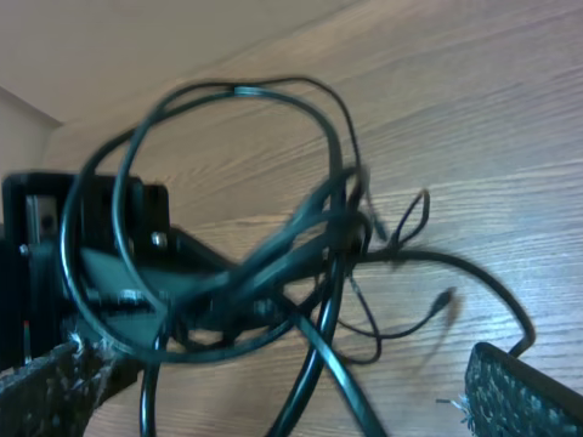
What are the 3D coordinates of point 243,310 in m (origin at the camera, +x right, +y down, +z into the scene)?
(-0.017, 0.033, 0.142)

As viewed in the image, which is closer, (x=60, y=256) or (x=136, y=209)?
(x=60, y=256)

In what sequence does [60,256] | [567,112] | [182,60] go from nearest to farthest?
[60,256] < [567,112] < [182,60]

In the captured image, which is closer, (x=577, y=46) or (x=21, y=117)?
(x=577, y=46)

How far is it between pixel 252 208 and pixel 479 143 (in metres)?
0.338

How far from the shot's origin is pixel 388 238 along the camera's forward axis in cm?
50.2

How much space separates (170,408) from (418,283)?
0.396 meters

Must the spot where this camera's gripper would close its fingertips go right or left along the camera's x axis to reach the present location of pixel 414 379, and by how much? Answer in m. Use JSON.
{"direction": "right", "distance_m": 0.135}

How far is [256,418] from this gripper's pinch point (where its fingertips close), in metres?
0.465

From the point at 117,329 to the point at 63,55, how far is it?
920 millimetres

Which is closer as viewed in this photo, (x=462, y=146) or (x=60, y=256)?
(x=60, y=256)

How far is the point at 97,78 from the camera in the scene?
0.908 metres

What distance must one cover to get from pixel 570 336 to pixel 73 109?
113.4 cm

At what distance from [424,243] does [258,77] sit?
18.05 inches

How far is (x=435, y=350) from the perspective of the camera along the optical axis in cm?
43.0

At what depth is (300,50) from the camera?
711 mm

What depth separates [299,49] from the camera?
2.345ft

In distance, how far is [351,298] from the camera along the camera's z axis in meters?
0.497

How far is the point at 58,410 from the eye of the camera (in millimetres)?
74

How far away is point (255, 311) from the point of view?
14.4 centimetres

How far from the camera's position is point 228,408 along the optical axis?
1.722 ft

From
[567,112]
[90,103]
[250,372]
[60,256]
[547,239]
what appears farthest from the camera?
[90,103]

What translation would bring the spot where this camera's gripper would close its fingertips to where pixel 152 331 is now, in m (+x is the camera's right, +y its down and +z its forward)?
(-0.050, 0.007, 0.047)

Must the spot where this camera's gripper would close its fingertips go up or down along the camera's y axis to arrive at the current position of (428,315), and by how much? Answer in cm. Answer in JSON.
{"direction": "down", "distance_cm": 7.5}

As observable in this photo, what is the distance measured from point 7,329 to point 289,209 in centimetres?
46.9

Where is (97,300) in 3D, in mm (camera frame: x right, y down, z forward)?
(-71, 30, 143)

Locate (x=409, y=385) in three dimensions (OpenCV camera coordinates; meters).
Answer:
(0.129, 0.182, 0.430)
